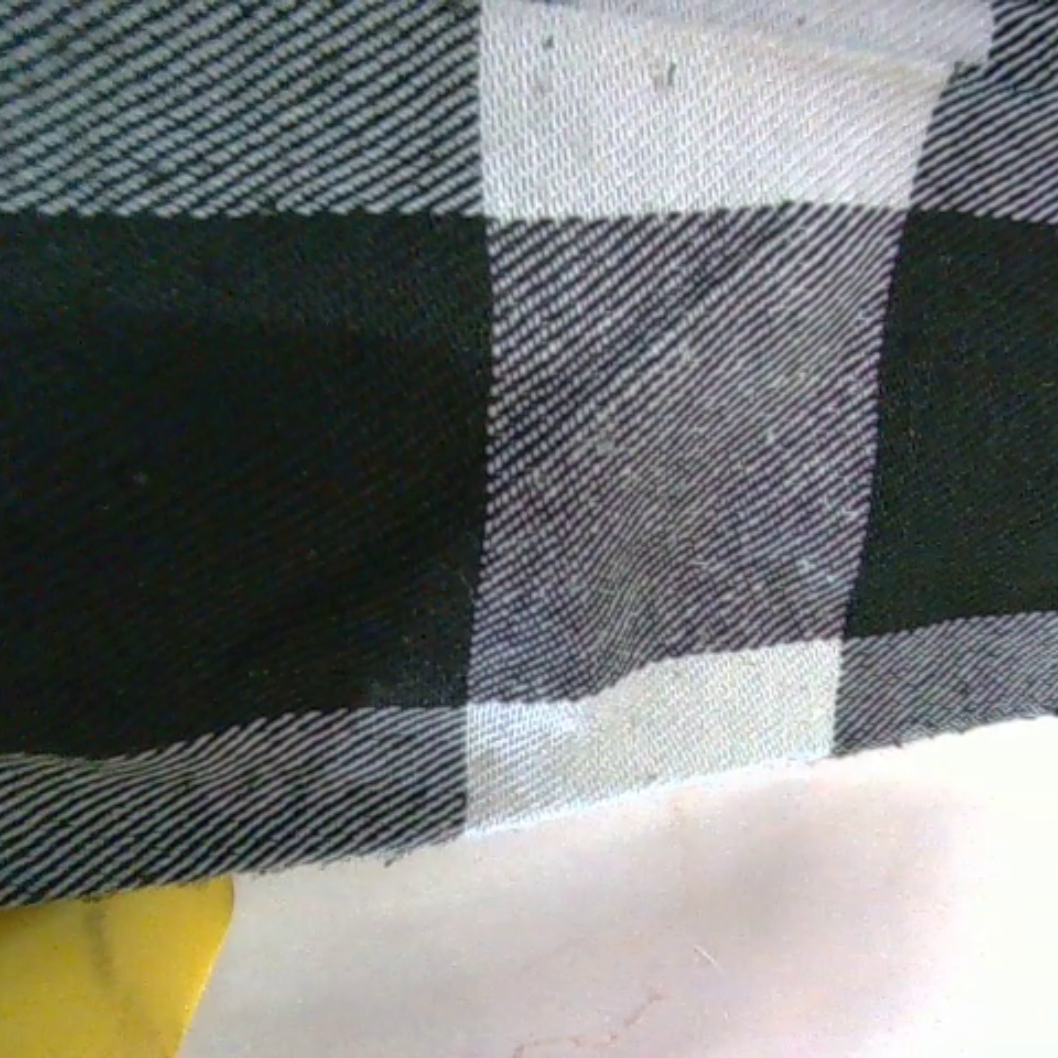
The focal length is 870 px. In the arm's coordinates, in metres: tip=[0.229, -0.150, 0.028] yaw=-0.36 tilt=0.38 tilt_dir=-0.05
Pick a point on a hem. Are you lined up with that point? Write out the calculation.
Hem: at (655, 776)
Where the gripper would land: (608, 781)
Gap right in the image: about -0.001 m
Gap up in the image: about 0.015 m
Image right, in the arm's axes = (cos(yaw), sin(yaw)) = (cos(-0.36), sin(-0.36)) = (0.936, -0.352)
Image up, in the arm's axes = (-sin(yaw), cos(yaw)) = (0.352, 0.936)
Move = gap right * image right + gap up * image up = -0.001 * (0.936, -0.352) + 0.015 * (0.352, 0.936) = (0.004, 0.014) m
Target = tip + move = (0.229, -0.150) + (0.004, 0.014) = (0.233, -0.136) m
Distance to move = sqrt(0.004^2 + 0.014^2) = 0.015 m
Lined up (within 0.02 m)? 0.015 < 0.02, so yes
